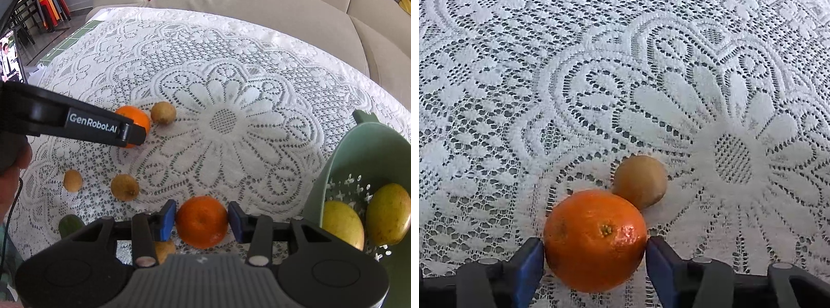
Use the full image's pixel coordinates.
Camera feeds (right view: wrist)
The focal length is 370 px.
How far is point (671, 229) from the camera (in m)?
0.195
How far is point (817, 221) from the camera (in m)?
0.214
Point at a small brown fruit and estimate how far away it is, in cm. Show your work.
Pixel: (641, 179)
Opposite edges: (618, 165), (664, 195)
Apparent span = √((664 - 618)² + (195 - 165)²) = 55 px
Actual span ≈ 2.8 cm
Depth = focal length · actual span / apparent span = 370 · 2.8 / 55 = 18.8 cm
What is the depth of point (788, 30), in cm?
30.1
